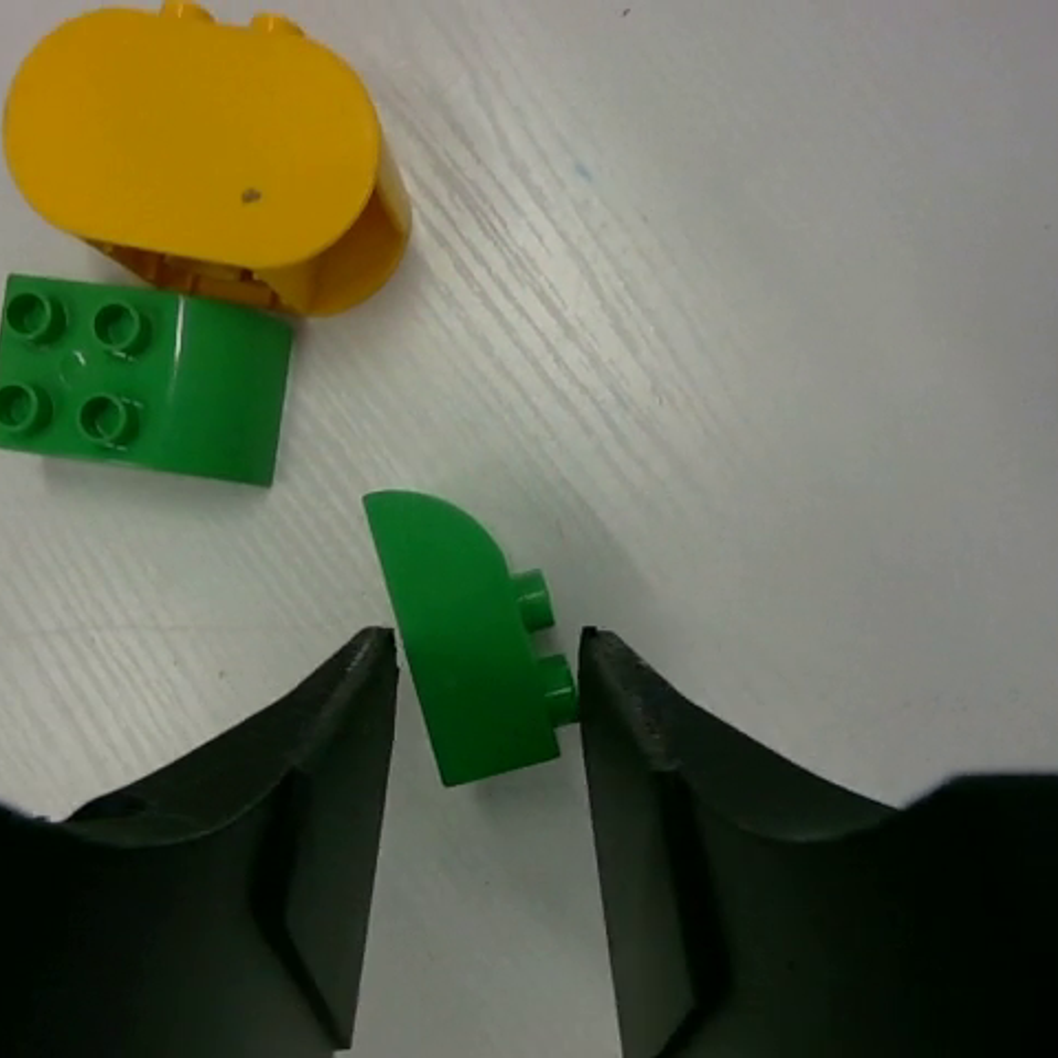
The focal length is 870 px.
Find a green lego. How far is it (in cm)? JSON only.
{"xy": [131, 375], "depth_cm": 14.9}
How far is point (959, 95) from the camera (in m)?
0.159
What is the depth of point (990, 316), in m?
0.158
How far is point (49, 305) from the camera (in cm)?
14.6
